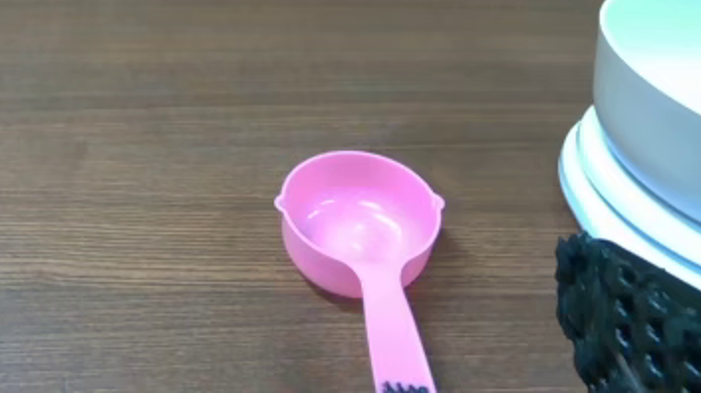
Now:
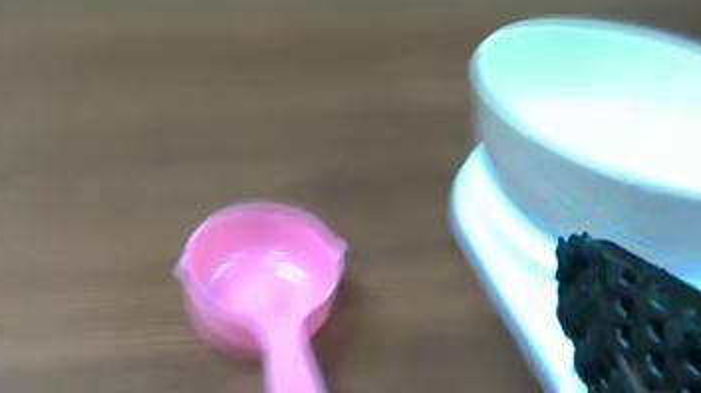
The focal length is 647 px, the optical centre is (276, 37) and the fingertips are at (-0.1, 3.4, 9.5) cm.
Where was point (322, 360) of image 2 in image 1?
[417, 311]
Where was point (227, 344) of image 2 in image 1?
[321, 284]
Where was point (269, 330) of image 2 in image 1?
[363, 276]
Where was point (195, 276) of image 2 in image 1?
[289, 218]
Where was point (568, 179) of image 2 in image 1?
[694, 147]
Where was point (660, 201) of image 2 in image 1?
out of view
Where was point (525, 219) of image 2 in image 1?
[638, 186]
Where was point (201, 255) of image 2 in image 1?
[295, 197]
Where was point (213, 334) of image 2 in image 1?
[308, 273]
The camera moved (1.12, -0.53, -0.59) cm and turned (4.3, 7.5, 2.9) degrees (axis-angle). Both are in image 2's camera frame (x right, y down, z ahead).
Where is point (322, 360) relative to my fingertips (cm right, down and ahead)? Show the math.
Match in image 1: (417, 311)
Lens distortion: small
Without the rotation = (417, 311) rotated by (-4.3, -7.5, -2.9) degrees = (349, 358)
Disparity in x = 349 − 322 = 27 px
Pixels from centre = 349 − 276 = 73 px
Depth = (focal length × move right − pixels from centre × move ahead) ÷ disparity = (647 × 1.12 − 73 × (-0.59)) ÷ 27 = (724.64 − (-43.07)) ÷ 27 = 767.71 ÷ 27 = 28.4 cm
Right of the camera = (x − centre x) × depth ÷ focal length = (322 − 276) × 28.4 ÷ 647 = 2.0 cm
Down from the camera = (y − centre y) × depth ÷ focal length = (360 − 37) × 28.4 ÷ 647 = 14.2 cm
Offset = (right, down, depth) − fingertips = (2.0, 14.2, 28.4) − (-0.1, 3.4, 9.5) = (2.1, 10.8, 18.9) cm
Is that point where the fingertips would close? no
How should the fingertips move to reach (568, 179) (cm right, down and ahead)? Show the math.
Match in image 1: (694, 147)
Lens distortion: small, but there's too little parallax to triangulate reliably
Depth ≈ 28.2 cm
Right of the camera ≈ 12.9 cm
Down from the camera ≈ 6.3 cm
Offset = (right, down, depth) − fingertips = (12.9, 6.3, 28.2) − (-0.1, 3.4, 9.5) = (13.0, 2.9, 18.7) cm
Is that point where the fingertips would close? no
